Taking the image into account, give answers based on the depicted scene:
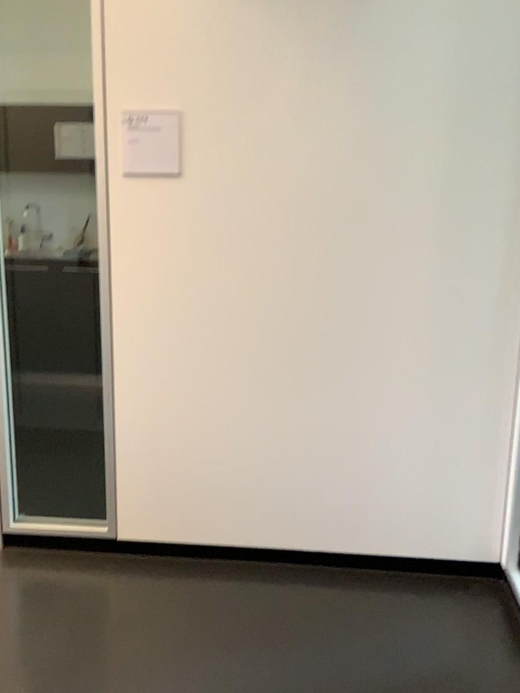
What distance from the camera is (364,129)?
3.19 m

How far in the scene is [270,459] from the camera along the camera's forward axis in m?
3.45

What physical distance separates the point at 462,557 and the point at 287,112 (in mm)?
1791

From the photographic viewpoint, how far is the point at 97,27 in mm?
3180

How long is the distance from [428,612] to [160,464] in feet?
3.74

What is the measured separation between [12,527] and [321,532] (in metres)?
1.26

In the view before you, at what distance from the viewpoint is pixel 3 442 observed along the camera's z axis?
352cm

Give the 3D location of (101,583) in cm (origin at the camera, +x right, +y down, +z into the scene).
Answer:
(-60, 90, 336)

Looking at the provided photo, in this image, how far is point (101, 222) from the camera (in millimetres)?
3333

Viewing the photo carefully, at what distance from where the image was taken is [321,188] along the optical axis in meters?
3.24

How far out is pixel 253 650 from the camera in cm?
292

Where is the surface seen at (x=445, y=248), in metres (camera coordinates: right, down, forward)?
(0.65, -0.35, 3.25)

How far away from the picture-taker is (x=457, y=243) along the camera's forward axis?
3249 millimetres

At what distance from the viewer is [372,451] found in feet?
11.2

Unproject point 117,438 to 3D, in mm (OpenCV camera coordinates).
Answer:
(-552, 360, 3479)
